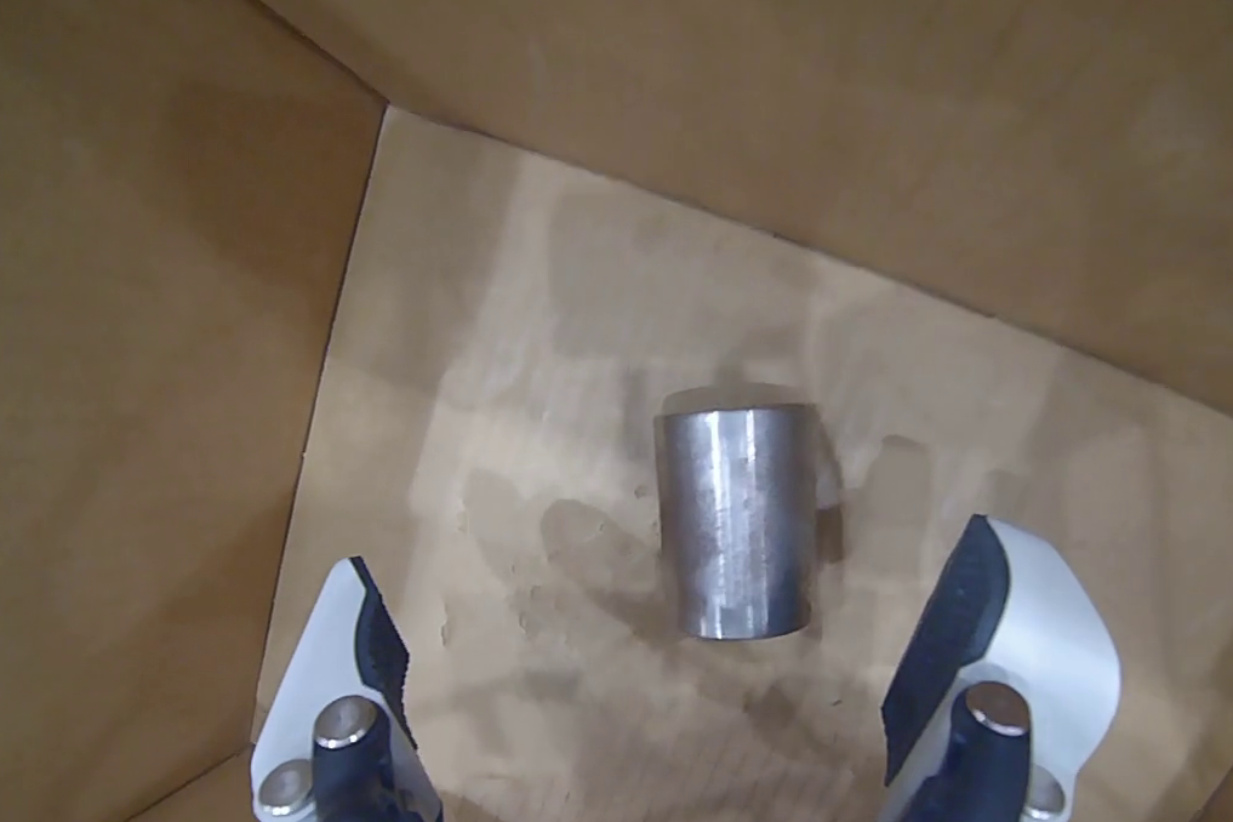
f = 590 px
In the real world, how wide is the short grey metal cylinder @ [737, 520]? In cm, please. 3.6 cm
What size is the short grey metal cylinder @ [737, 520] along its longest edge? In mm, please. 53 mm
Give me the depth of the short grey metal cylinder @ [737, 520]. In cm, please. 13.3 cm
